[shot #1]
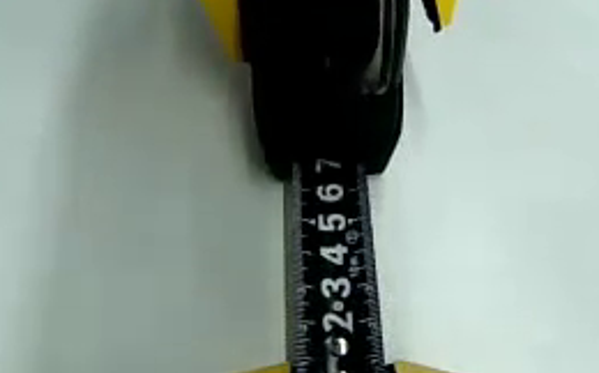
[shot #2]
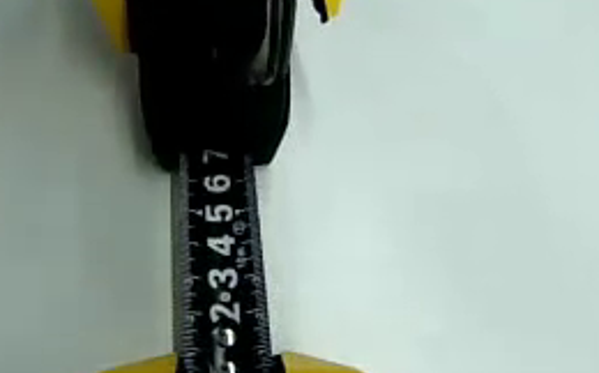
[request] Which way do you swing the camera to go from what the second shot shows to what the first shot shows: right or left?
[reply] Left
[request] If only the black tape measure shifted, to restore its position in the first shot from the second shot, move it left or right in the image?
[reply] Right
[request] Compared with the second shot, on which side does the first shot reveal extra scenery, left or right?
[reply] Left
